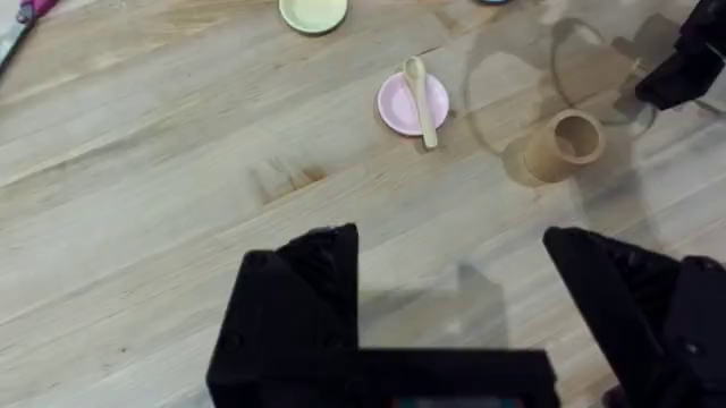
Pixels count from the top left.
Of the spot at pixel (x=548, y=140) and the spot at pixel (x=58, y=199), the spot at pixel (x=58, y=199) is lower.
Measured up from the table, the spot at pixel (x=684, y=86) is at 6 cm.
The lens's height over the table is 43 cm.
